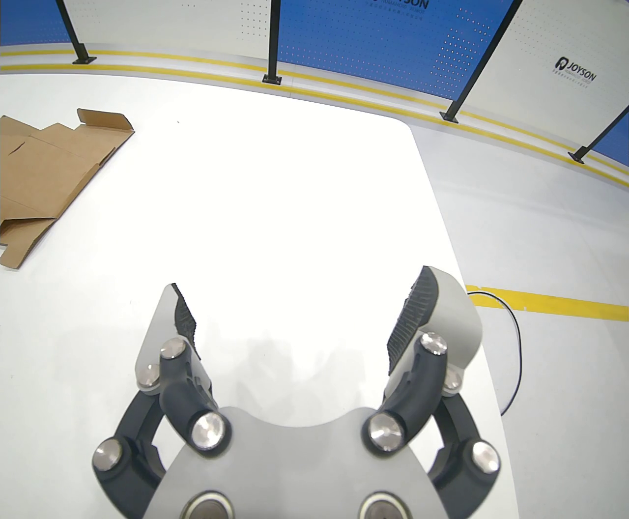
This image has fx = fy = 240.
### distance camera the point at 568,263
The point at 568,263 is at a depth of 131.3 cm.

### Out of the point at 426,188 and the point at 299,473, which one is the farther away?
From the camera's viewpoint, the farther of the point at 426,188 and the point at 299,473 is the point at 426,188.

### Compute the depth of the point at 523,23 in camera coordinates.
In camera coordinates, the point at 523,23 has a depth of 138.3 cm.

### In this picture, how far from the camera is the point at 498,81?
The estimated depth of the point at 498,81 from the camera is 172.8 cm.

